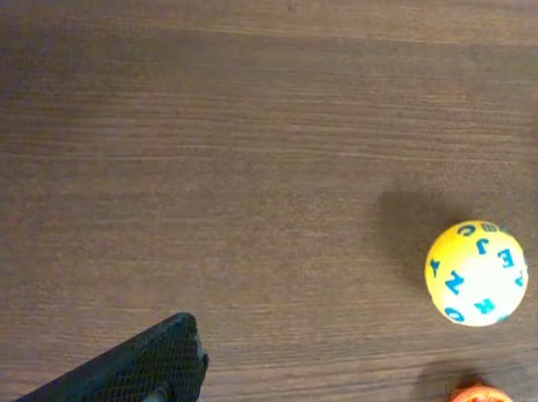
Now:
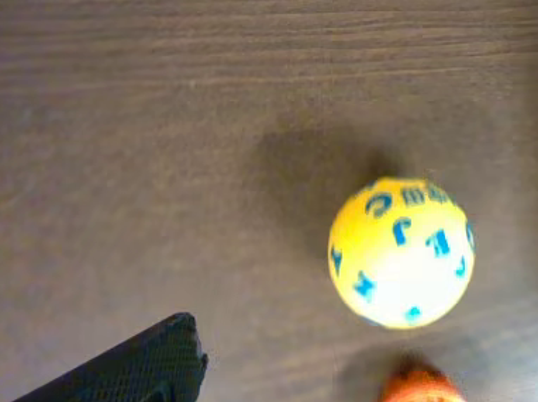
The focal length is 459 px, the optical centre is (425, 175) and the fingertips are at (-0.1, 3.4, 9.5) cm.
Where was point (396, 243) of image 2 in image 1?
[478, 253]
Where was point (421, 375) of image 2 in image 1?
[482, 385]
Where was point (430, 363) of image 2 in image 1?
[488, 379]
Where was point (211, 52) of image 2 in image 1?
[356, 137]
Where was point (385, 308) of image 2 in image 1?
[467, 299]
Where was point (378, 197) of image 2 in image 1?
[465, 226]
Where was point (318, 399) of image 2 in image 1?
[400, 397]
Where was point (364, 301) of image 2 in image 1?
[452, 293]
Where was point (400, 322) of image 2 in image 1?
[476, 315]
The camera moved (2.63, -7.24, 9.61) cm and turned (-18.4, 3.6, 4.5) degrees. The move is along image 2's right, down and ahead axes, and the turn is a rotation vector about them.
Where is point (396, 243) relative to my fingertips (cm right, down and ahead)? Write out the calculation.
Same point in image 1: (478, 253)
Lens distortion: small
Corrected for the turn = (478, 253) rotated by (18.4, -3.6, -4.5) degrees = (449, 101)
Parallax in y = 101 - 243 = -142 px
Pixels from centre = 101 - 175 = -74 px
Depth = (focal length * move down - pixels from centre * move ahead) / parallax = (459 * (-7.24) - (-74) * 9.61) / (-142) = (-3323.16 - (-711.14)) / (-142) = -2612.02 / (-142) = 18.4 cm
Right of the camera = (x - centre x) * depth / focal length = (396 - 425) * 18.4 / 459 = -1.2 cm
Down from the camera = (y - centre y) * depth / focal length = (243 - 175) * 18.4 / 459 = 2.7 cm
From the fingertips = (right, down, depth) - fingertips = (-1.2, 2.7, 18.4) - (-0.1, 3.4, 9.5) = (-1.1, -0.7, 8.9) cm
Between the fingers? no
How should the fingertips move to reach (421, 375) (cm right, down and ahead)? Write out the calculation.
Same point in image 1: (482, 385)
Lens distortion: small
Corrected for the turn = (482, 385) rotated by (18.4, -3.6, -4.5) degrees = (458, 221)
Parallax in y = 221 - 375 = -154 px
Pixels from centre = 221 - 175 = 46 px
Depth = (focal length * move down - pixels from centre * move ahead) / parallax = (459 * (-7.24) - 46 * 9.61) / (-154) = (-3323.16 - 442.06) / (-154) = -3765.22 / (-154) = 24.4 cm
Right of the camera = (x - centre x) * depth / focal length = (421 - 425) * 24.4 / 459 = -0.2 cm
Down from the camera = (y - centre y) * depth / focal length = (375 - 175) * 24.4 / 459 = 10.6 cm
From the fingertips = (right, down, depth) - fingertips = (-0.2, 10.6, 24.4) - (-0.1, 3.4, 9.5) = (-0.1, 7.2, 14.9) cm
Between the fingers? no
